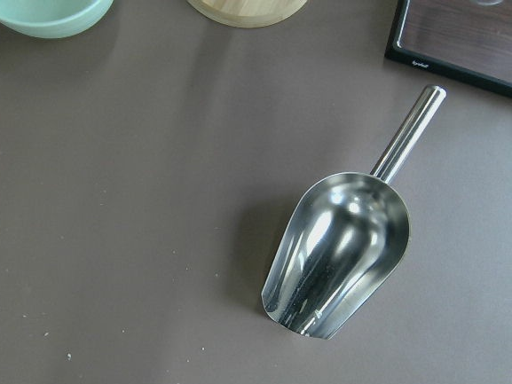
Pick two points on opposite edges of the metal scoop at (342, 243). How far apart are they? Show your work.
Actual size ≈ 20.7 cm
Edge pixels: (298, 332), (407, 115)
Size in pixels = sqrt((407 - 298)^2 + (332 - 115)^2) = 243 px
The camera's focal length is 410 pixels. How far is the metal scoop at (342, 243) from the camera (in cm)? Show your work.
Depth = focal length * actual size / size in pixels = 410 * 20.7 / 243 = 34.9 cm
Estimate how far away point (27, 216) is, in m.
0.36
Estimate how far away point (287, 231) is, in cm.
34.2
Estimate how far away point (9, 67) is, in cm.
38.0
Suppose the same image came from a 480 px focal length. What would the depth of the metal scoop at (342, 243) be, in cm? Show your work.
Depth = focal length * actual size / size in pixels = 480 * 20.7 / 243 = 40.9 cm
